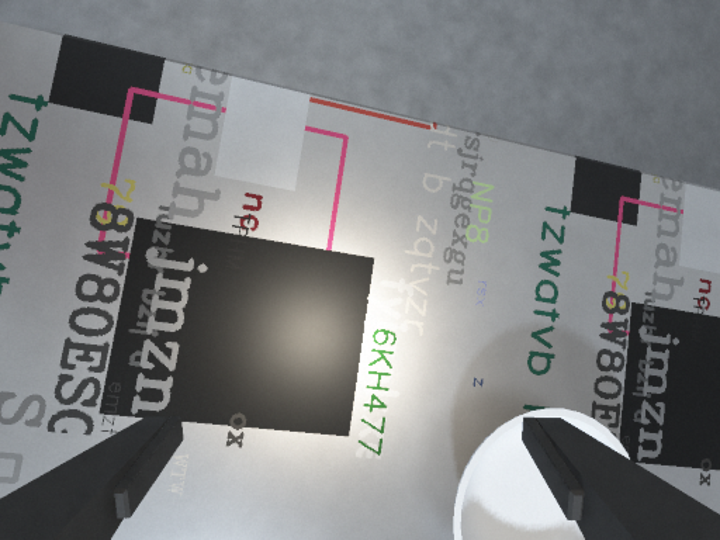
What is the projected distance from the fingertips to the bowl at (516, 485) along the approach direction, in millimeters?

Estimated 94 mm.

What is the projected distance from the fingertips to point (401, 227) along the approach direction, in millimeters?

Estimated 118 mm.

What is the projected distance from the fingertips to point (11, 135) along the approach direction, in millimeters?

Estimated 93 mm.

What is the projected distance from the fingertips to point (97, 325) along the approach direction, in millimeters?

Estimated 81 mm.

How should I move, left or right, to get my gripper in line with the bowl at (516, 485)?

That's right.

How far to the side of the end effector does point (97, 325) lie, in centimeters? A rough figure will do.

For point (97, 325): 10 cm left.

